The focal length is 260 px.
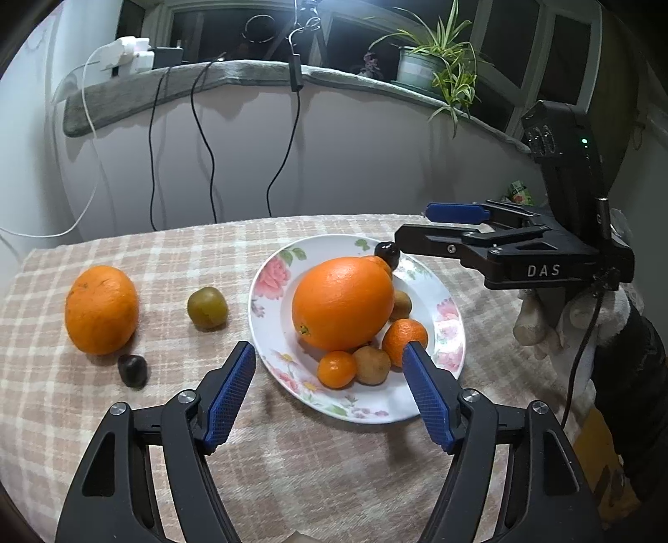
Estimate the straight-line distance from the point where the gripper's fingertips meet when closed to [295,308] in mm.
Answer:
44

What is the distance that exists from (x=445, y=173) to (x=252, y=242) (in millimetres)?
534

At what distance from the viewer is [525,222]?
0.157 m

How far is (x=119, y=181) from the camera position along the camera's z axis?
0.321 m

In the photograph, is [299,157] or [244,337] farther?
[299,157]

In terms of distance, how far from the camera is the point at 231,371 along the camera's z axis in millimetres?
91

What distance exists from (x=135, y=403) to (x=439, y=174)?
698 millimetres

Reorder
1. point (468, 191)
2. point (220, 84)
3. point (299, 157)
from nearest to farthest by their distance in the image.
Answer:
point (220, 84)
point (299, 157)
point (468, 191)

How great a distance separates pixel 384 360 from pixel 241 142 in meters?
0.403

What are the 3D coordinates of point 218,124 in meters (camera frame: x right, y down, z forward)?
(-0.182, -0.252, 0.337)

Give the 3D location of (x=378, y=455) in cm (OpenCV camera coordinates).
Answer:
(3.4, 12.0, 14.1)

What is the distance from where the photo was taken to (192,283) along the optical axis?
0.216 m

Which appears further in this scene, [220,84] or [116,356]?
[220,84]

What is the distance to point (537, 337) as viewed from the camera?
135 mm

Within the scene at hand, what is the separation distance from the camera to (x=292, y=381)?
14.4 cm

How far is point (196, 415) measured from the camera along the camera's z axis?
2.66 inches

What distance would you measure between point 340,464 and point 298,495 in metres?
0.035

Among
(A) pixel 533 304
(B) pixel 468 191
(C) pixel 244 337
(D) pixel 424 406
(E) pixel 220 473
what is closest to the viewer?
(D) pixel 424 406

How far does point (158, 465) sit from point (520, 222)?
318mm

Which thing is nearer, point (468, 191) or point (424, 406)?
point (424, 406)

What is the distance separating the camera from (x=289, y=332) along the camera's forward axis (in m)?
0.185

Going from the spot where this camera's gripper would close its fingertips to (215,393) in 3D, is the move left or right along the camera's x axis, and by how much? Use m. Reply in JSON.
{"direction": "left", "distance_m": 0.039}

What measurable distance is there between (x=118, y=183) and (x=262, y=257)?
1.158 feet

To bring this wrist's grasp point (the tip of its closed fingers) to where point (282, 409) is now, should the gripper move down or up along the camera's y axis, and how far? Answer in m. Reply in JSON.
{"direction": "down", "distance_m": 0.055}

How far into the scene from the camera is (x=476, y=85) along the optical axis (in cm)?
105.4

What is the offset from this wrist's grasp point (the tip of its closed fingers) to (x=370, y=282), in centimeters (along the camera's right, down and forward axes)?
(2.7, -3.2, 3.5)

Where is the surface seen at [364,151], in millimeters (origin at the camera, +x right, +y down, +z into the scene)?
(71, -253, 467)
